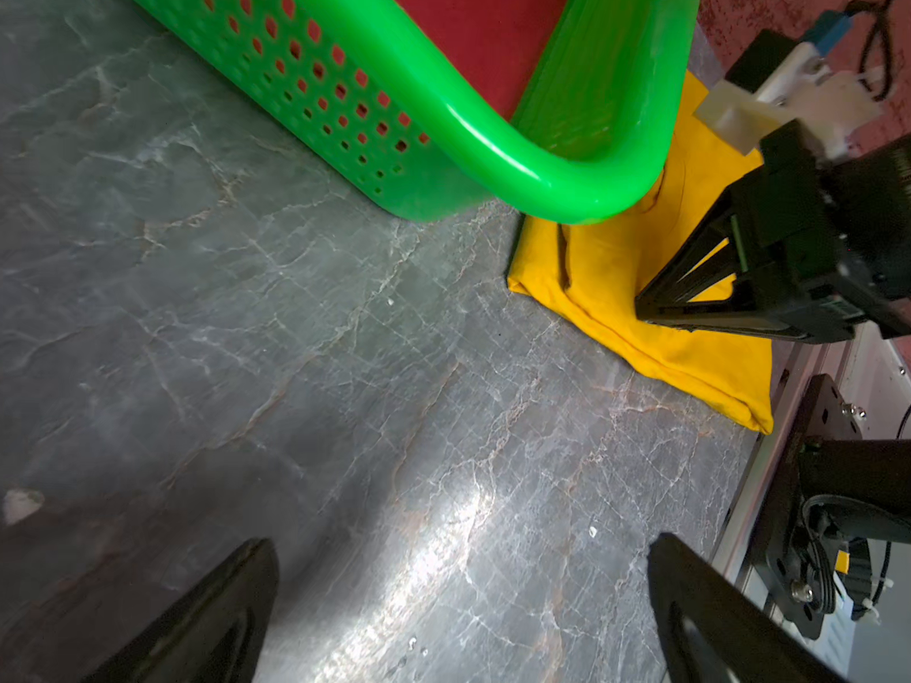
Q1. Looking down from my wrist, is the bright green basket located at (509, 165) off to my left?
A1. no

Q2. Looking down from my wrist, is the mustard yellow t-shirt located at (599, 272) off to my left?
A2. no

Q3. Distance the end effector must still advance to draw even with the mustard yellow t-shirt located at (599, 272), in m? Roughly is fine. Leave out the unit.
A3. 0.16

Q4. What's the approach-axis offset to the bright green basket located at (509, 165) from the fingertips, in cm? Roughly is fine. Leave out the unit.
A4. 4

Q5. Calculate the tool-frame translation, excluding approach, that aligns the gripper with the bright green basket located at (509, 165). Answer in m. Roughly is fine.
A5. right 0.01, then up 0.08

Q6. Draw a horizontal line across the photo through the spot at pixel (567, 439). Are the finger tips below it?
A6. yes

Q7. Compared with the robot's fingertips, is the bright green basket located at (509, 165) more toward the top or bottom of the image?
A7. top

